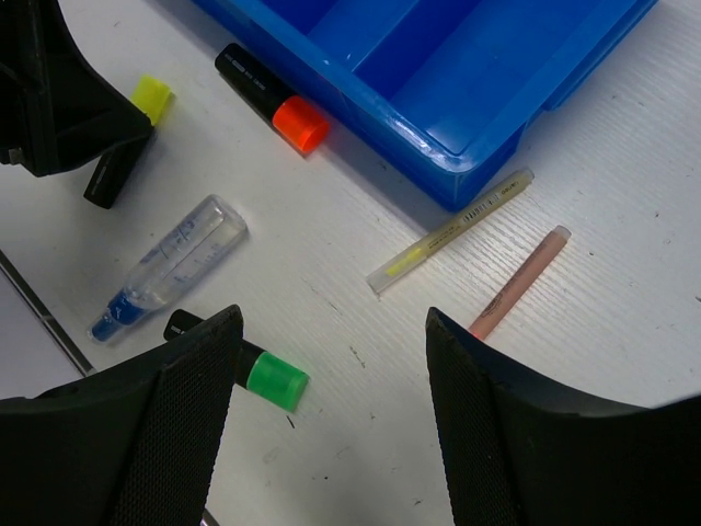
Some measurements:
- Is the spot at [158, 227] less than 10 centimetres from the camera?
- no
- How far away from the viewer does the green-capped highlighter at [268, 376] sit? Reply in plain English.
- From the look of it, the green-capped highlighter at [268, 376] is 26.6 centimetres from the camera.
- What's the distance from my viewpoint to the spot at [641, 68]? Reply in plain English.
- From the lens, the spot at [641, 68] is about 25.6 centimetres away.
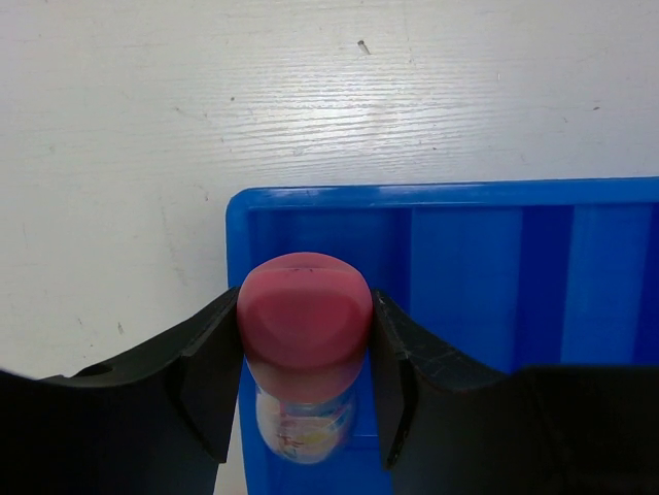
- Is the pink-capped glue stick at [305, 312] less than 6.5 centimetres from the camera?
- no
- How far away from the viewer does the spot at [283, 134] sit? Reply in plain English.
- From the look of it, the spot at [283, 134] is 26.3 centimetres from the camera.
- What's the distance from my viewpoint to the spot at [165, 392]? Reply in plain English.
- From the lens, the spot at [165, 392] is about 7.1 centimetres away.
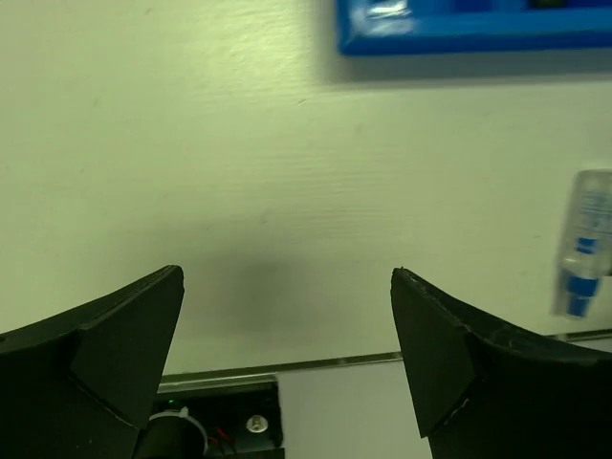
- Is the metal strip at [286, 364] less than 23 centimetres from the camera?
- no
- How far away from the viewer does the tray at [469, 33] sit? Reply in plain English.
- From the look of it, the tray at [469, 33] is 23.9 centimetres from the camera.
- What's the distance from my viewpoint to the spot at [524, 191]? Reply in plain English.
- From the lens, the spot at [524, 191] is about 31.7 centimetres away.
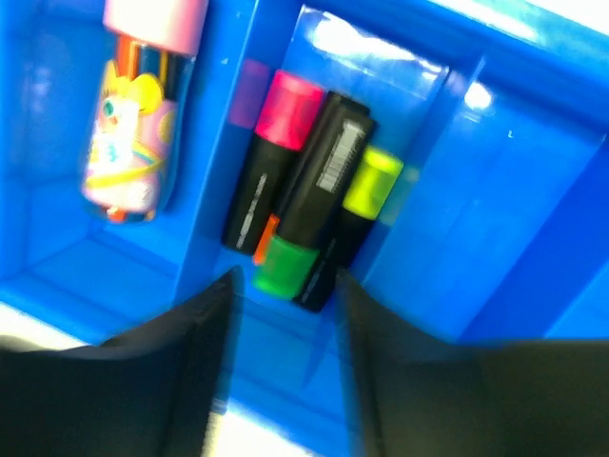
- Is the pink-capped glue stick at [138, 124] less than 8 centimetres from the camera?
- no
- How far away from the viewer does the spot at [436, 306] sit? Reply in plain English.
- From the look of it, the spot at [436, 306] is 22.8 centimetres from the camera.
- What's the distance from my viewpoint to the spot at [393, 367]? Reply in plain English.
- From the lens, the spot at [393, 367] is about 6.6 centimetres away.
